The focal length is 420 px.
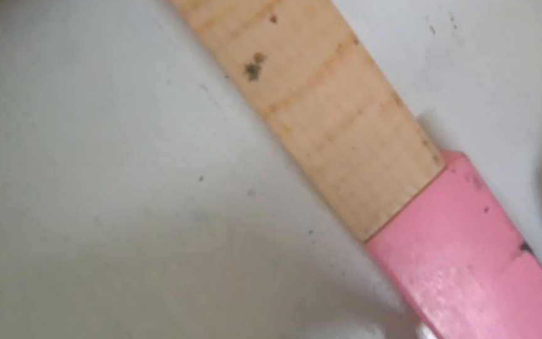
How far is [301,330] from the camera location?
9.3 centimetres

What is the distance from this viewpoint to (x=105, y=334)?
94mm

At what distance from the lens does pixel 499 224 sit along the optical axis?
3.27 inches

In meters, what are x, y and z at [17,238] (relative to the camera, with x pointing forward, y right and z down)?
(0.092, -0.046, 0.012)

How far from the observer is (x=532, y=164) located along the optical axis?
90 millimetres

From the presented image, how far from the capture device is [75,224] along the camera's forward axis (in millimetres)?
92

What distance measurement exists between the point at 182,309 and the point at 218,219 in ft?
0.061

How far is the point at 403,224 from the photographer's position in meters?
0.084

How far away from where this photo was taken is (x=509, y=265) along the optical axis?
0.274 ft

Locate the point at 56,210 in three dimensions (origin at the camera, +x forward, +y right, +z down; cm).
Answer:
(9.2, -3.9, 0.7)

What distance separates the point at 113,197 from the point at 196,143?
0.019 metres

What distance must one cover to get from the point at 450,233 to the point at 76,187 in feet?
0.248

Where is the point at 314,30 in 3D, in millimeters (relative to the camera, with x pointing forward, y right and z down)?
(82, 9, -26)

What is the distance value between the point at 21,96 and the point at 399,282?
0.265 feet

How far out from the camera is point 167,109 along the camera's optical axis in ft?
0.298

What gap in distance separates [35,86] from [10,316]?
41 millimetres

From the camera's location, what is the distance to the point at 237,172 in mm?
92

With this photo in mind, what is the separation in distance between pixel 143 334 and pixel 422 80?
0.078m
